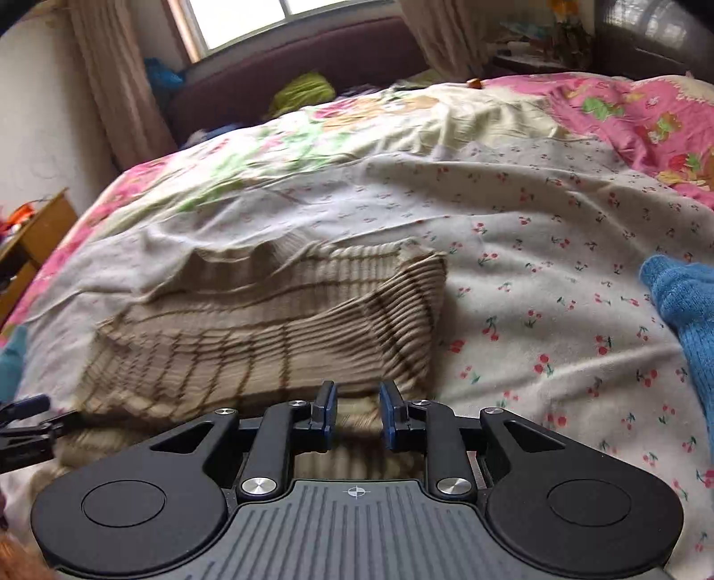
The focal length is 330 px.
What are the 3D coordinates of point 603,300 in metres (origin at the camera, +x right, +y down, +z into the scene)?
(0.182, -0.006, 0.198)

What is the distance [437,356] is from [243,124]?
79.80 inches

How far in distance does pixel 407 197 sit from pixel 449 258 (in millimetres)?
131

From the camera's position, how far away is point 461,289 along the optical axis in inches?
9.95

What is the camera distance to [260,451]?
67 millimetres

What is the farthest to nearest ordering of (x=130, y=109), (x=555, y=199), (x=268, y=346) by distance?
1. (x=130, y=109)
2. (x=555, y=199)
3. (x=268, y=346)

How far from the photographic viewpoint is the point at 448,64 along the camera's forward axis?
1.363 meters

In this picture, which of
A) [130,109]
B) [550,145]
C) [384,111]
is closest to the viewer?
[550,145]

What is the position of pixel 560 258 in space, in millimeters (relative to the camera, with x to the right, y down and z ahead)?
(176, -44, 249)

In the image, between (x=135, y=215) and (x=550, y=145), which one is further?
(x=135, y=215)

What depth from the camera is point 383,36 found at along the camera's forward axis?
1410mm

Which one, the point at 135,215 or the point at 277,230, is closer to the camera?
the point at 277,230

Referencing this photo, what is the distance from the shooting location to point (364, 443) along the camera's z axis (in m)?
0.169

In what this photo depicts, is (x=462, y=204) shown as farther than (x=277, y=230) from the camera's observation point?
No

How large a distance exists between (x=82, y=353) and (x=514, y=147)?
65.2cm

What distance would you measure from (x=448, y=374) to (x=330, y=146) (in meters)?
0.476

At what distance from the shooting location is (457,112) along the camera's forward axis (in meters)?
0.508

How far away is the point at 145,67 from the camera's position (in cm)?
148.3

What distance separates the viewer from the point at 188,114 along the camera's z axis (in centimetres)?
174.5

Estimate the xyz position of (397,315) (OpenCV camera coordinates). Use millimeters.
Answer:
(27, 5, 227)

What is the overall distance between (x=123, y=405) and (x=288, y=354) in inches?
6.14

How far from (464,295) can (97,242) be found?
69.6 centimetres

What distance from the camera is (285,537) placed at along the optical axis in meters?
0.043
